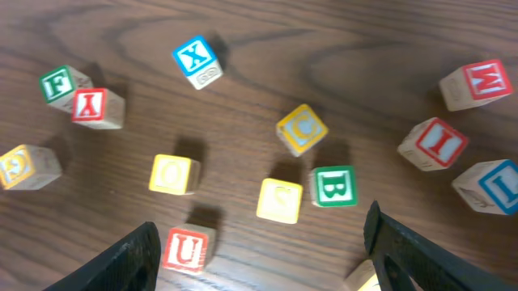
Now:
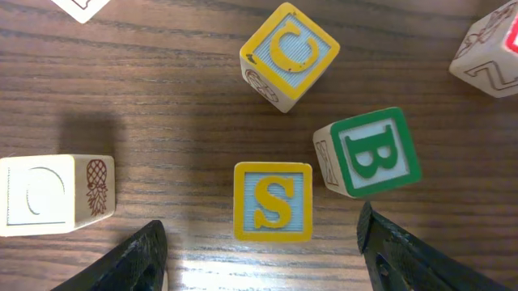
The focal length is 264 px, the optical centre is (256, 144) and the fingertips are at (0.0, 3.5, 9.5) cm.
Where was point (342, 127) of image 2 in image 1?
[321, 170]
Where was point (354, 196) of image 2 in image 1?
[321, 205]
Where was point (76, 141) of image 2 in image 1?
[183, 150]
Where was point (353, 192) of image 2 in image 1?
[321, 203]
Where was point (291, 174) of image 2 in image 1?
[292, 188]
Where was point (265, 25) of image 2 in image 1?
[292, 113]
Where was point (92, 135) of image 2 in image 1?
[191, 149]
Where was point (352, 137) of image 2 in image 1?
[325, 176]
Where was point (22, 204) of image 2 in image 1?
[162, 177]
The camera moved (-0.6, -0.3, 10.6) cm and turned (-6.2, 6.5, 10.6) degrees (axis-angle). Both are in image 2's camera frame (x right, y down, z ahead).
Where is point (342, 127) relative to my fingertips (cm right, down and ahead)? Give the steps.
Same point in image 1: (321, 170)
Lens distortion: small
Without the rotation = (321, 170) rotated by (6.2, -6.5, -10.6) degrees = (291, 132)
Parallax in x = 291 - 342 = -51 px
Pixels from centre = 291 - 256 = 35 px
Depth = (focal length · move right - pixels from centre · move ahead) / parallax = (264 · (-0.6) - 35 · 10.6) / (-51) = (-158.4 - 371) / (-51) = -529.4 / (-51) = 10.4 cm
Right of the camera = (x - centre x) · depth / focal length = (342 - 256) · 10.4 / 264 = 3.4 cm
Down from the camera = (y - centre y) · depth / focal length = (127 - 144) · 10.4 / 264 = -0.7 cm
Offset = (right, down, depth) - fingertips = (3.4, -0.7, 10.4) - (0.0, 3.5, 9.5) = (3.4, -4.2, 0.9) cm
Between the fingers? no
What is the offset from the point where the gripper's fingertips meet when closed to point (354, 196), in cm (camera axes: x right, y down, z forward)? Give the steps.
Same point in image 1: (321, 205)
Lens distortion: small
Without the rotation = (321, 205) rotated by (6.2, -6.5, -10.6) degrees = (296, 165)
Parallax in x = 296 - 354 = -58 px
Pixels from centre = 296 - 256 = 40 px
Depth = (focal length · move right - pixels from centre · move ahead) / parallax = (264 · (-0.6) - 40 · 10.6) / (-58) = (-158.4 - 424) / (-58) = -582.4 / (-58) = 10.0 cm
Right of the camera = (x - centre x) · depth / focal length = (354 - 256) · 10.0 / 264 = 3.7 cm
Down from the camera = (y - centre y) · depth / focal length = (196 - 144) · 10.0 / 264 = 2.0 cm
Offset = (right, down, depth) - fingertips = (3.7, 2.0, 10.0) - (0.0, 3.5, 9.5) = (3.7, -1.5, 0.5) cm
Between the fingers? maybe
